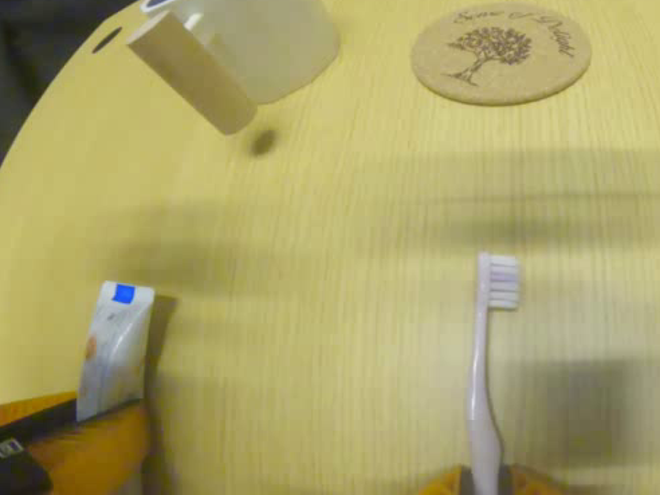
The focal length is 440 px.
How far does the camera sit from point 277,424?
154mm

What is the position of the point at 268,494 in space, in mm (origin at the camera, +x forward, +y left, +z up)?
(145, 33, -106)

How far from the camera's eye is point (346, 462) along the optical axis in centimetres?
13.7

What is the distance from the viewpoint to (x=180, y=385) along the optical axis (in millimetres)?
182

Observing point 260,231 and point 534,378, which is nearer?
point 534,378

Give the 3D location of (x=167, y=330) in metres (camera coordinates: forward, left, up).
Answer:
(0.197, 0.082, -0.041)

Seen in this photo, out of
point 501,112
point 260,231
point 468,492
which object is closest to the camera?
point 468,492

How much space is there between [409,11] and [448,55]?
0.070 metres

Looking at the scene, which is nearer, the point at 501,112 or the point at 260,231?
the point at 501,112

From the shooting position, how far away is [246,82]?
0.677 ft

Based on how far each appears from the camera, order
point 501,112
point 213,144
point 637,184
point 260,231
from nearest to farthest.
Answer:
point 637,184 < point 501,112 < point 260,231 < point 213,144

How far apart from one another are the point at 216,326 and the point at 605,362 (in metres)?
0.155

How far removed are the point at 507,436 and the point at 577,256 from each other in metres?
0.075

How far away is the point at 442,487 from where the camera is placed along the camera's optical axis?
4.34 inches

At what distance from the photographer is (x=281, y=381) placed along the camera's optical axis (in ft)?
0.523

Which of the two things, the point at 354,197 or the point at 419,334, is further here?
the point at 354,197

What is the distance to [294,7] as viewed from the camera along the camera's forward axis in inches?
7.18

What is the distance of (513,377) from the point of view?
0.407ft

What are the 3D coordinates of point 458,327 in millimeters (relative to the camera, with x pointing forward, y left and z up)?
(138, -43, -31)

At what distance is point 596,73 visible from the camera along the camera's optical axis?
0.157 meters

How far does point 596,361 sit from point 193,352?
164mm

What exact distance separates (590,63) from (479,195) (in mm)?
100

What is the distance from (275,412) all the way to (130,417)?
0.070m
